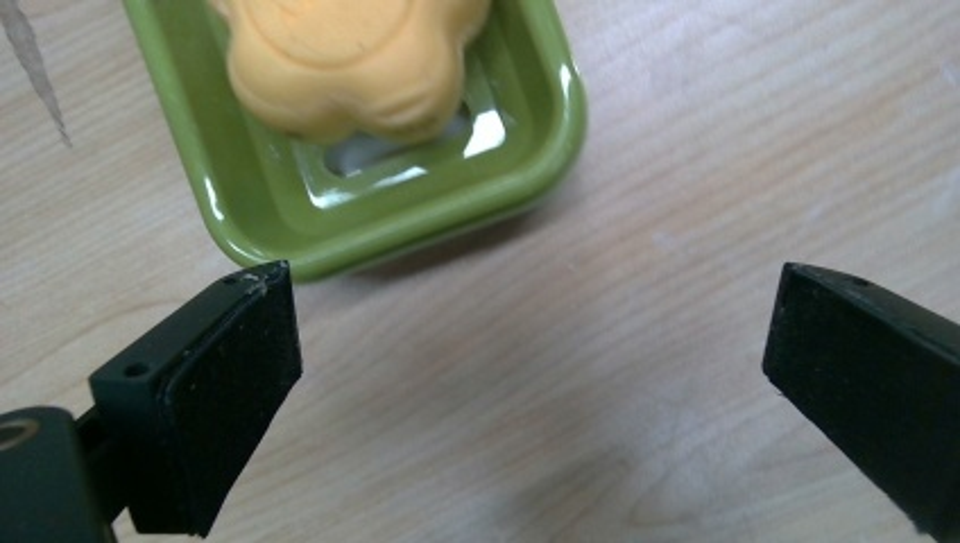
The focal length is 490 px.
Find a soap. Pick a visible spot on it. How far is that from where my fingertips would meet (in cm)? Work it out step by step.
Where the fingertips would meet: pixel (524, 280), depth ≈ 11.2 cm
Soap: pixel (349, 57), depth ≈ 9.8 cm
Ahead = object depth - fingertip depth = 9.8 - 11.2 = -1.4 cm
Right of the fingertips ≈ -3.6 cm
Down from the fingertips ≈ -4.5 cm
Total distance = sqrt(ahead^2 + right^2 + down^2) = sqrt((-1.4)^2 + (-3.6)^2 + (-4.5)^2) = 5.9 cm
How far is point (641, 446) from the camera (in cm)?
14.7
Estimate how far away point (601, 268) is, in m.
0.14
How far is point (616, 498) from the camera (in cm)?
14.9
